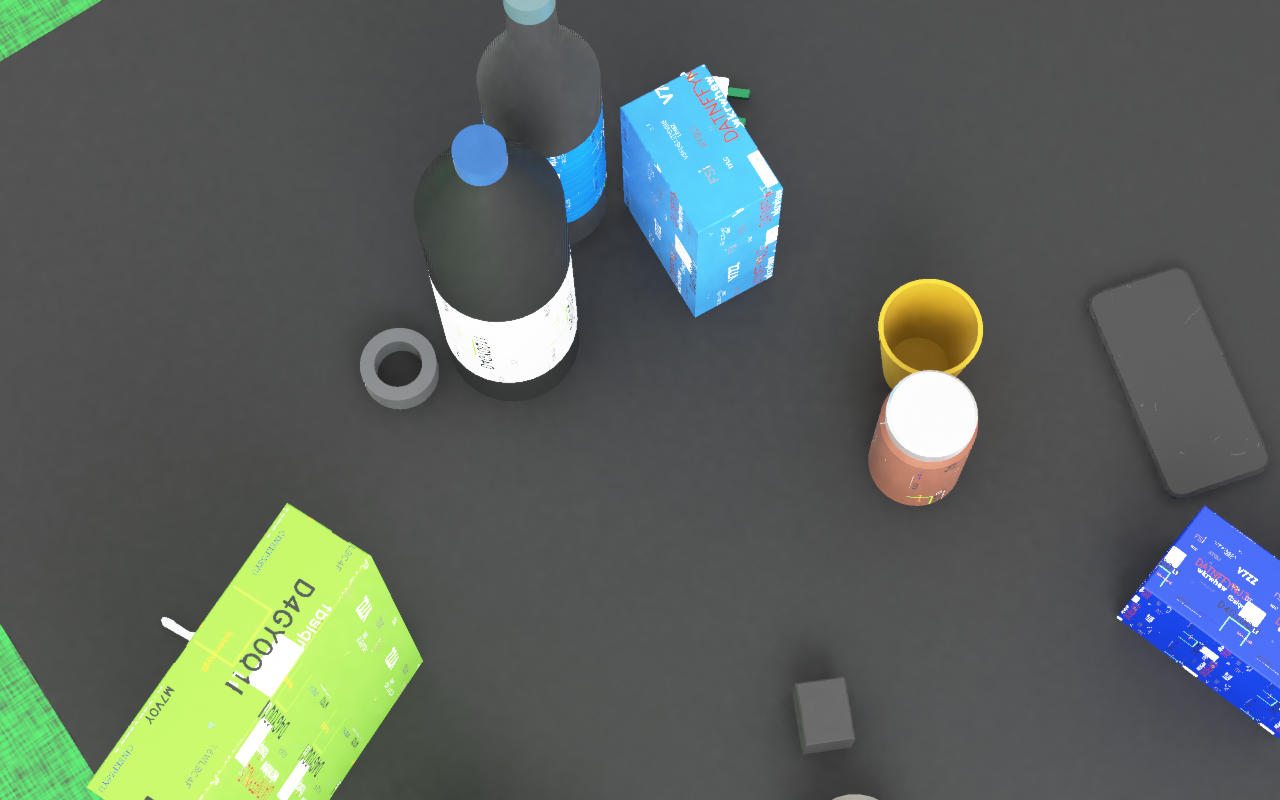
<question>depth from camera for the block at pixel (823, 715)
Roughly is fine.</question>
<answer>about 1.4 m</answer>
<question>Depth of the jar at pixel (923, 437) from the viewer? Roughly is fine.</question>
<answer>about 1.4 m</answer>
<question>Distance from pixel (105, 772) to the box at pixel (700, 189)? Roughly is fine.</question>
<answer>about 0.5 m</answer>
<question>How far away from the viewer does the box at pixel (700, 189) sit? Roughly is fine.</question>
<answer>about 1.4 m</answer>
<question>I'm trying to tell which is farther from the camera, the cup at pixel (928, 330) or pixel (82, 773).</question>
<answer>pixel (82, 773)</answer>
